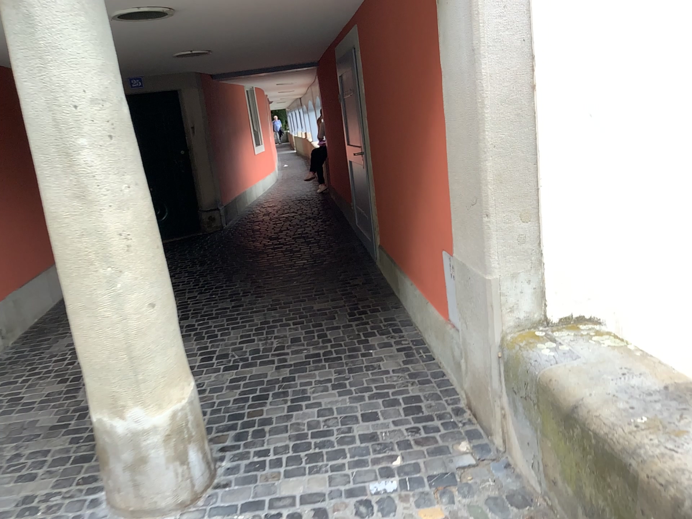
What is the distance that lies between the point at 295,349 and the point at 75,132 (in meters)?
2.05

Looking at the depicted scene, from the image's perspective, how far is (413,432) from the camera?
2654 millimetres

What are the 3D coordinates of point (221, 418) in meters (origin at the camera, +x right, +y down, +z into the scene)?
(-0.60, 0.81, 2.95)

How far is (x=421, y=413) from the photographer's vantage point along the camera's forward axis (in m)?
2.79

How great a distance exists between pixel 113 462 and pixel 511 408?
165 centimetres

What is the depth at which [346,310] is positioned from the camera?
4250 millimetres

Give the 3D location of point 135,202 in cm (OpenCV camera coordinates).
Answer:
(-77, -21, 216)

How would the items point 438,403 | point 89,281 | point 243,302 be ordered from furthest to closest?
point 243,302 → point 438,403 → point 89,281

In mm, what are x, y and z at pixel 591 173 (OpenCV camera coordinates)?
(982, -338, 2248)

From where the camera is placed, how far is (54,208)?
216 centimetres

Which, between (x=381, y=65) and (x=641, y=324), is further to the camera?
(x=381, y=65)

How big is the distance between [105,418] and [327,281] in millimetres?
2780

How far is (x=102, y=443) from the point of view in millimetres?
2459

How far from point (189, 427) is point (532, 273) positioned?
5.09 ft

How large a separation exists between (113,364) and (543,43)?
2.01 meters

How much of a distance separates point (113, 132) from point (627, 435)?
75.3 inches

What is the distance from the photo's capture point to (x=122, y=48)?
475cm

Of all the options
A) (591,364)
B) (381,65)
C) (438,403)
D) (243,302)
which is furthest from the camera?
(243,302)

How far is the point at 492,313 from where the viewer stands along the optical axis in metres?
2.35

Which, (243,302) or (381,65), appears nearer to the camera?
(381,65)

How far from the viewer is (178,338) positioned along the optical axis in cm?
235

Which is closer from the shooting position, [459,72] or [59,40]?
[59,40]

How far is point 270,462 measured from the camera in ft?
8.40
